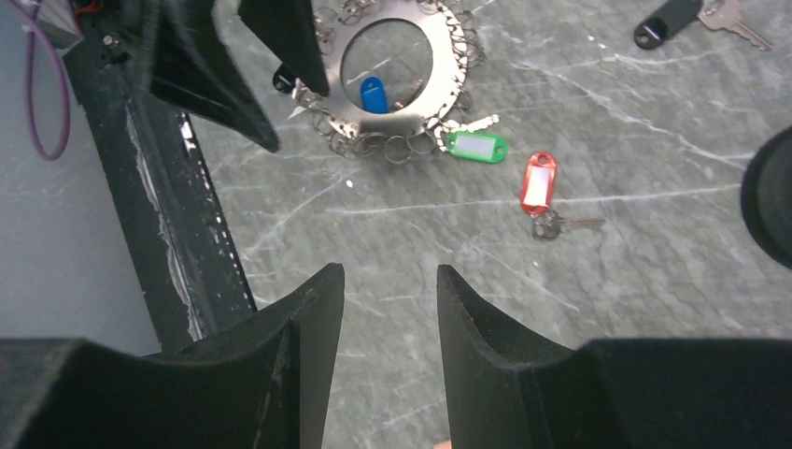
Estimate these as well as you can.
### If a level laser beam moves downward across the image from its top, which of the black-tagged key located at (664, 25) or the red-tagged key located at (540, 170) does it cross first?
the black-tagged key

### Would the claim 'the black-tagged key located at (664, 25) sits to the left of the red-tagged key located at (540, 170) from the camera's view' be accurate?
no

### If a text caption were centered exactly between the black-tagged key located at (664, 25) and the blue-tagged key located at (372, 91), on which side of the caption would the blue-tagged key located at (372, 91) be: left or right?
left

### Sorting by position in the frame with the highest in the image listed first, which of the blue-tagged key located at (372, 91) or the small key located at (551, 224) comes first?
the blue-tagged key

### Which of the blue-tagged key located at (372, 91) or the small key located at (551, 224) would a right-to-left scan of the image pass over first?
the small key

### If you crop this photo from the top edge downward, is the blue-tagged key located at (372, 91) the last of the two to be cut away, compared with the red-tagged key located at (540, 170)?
no

